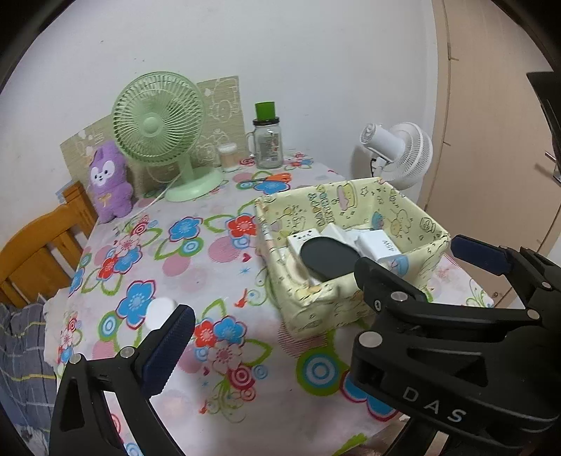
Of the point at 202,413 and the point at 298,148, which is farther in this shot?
the point at 298,148

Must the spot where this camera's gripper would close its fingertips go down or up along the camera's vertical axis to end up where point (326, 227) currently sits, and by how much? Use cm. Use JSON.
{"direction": "up", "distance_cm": 5.9}

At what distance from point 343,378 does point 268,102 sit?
58.1cm

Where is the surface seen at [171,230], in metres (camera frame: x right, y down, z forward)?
(-0.227, -0.030, 0.400)

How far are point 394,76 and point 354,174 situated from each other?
52.2 cm

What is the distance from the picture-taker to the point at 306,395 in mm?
179

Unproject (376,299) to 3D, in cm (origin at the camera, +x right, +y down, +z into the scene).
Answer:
(4.1, 2.4, 8.8)

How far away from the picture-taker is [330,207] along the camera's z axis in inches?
11.78

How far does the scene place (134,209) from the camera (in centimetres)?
49.4

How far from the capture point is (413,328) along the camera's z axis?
0.061 m

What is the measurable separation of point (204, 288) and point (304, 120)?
0.644 metres

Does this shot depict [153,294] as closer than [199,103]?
Yes

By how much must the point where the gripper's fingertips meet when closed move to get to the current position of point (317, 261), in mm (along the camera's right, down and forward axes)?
(38, -17, 101)

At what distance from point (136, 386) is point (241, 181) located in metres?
0.528

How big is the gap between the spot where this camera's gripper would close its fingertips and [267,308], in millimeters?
139

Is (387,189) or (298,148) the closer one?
(387,189)

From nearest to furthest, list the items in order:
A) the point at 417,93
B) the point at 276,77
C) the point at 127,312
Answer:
1. the point at 127,312
2. the point at 276,77
3. the point at 417,93

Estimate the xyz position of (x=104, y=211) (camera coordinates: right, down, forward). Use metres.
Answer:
(-0.491, -0.094, 0.438)

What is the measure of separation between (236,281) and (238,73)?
1.927 feet

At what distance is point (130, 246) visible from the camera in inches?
14.80

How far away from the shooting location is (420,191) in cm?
114.4

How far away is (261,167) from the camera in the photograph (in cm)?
57.8

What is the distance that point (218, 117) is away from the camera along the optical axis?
0.543 metres

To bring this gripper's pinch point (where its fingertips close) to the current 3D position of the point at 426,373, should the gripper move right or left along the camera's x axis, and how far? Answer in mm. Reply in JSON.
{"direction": "right", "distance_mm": 40}

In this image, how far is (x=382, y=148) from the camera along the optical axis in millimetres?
653

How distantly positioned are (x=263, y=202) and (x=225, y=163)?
15.28 inches

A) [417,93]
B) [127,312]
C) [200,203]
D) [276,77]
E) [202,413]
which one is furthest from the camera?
[417,93]
